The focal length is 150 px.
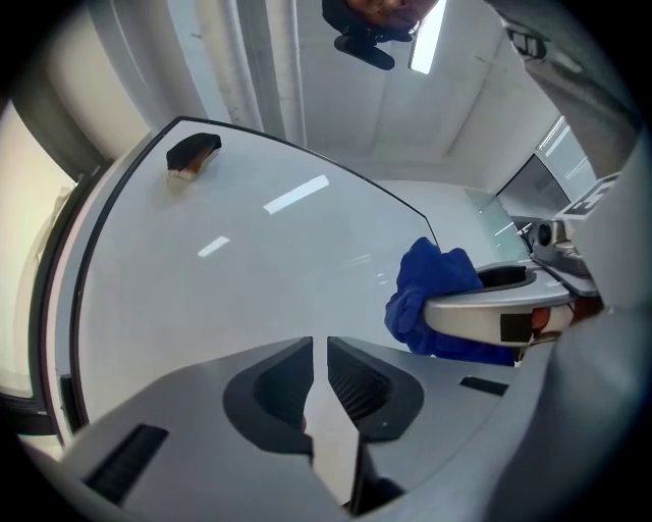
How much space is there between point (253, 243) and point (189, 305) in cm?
13.1

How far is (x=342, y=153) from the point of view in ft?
6.35

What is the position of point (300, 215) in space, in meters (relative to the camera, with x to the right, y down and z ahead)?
(-0.054, -0.094, 0.314)

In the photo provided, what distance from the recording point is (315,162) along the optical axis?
427 millimetres

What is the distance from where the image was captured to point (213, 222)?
209 mm

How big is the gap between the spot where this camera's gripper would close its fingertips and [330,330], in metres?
0.16

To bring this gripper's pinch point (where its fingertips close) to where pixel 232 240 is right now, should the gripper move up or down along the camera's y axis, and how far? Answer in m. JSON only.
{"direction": "up", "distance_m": 0.085}

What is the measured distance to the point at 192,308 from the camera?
15.6 centimetres

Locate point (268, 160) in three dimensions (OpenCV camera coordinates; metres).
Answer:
(-0.139, -0.243, 0.324)

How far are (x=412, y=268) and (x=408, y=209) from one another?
2.493 feet

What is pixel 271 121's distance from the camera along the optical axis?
22.03 inches

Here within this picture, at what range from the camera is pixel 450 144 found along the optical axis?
73.10 inches

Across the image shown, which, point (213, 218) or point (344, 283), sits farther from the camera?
point (344, 283)

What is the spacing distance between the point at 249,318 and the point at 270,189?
253mm

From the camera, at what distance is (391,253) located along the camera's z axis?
465mm

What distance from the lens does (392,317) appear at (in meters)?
0.12

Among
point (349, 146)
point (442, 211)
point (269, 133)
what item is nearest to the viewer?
point (269, 133)

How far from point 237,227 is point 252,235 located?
0.03 metres

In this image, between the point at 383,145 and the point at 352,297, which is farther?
the point at 383,145

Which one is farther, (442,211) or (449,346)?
(442,211)

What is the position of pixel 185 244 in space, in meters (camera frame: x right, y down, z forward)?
(-0.201, -0.023, 0.176)

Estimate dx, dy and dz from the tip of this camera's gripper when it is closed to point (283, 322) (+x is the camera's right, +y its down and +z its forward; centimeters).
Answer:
(-7.1, 4.1, 10.9)

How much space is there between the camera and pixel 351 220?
41.0 centimetres

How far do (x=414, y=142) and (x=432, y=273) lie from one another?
300.7cm

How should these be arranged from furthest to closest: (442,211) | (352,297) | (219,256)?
(442,211), (352,297), (219,256)

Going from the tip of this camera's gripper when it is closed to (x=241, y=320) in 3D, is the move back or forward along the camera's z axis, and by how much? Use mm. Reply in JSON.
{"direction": "forward", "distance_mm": 77}

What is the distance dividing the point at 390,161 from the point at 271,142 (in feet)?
7.18
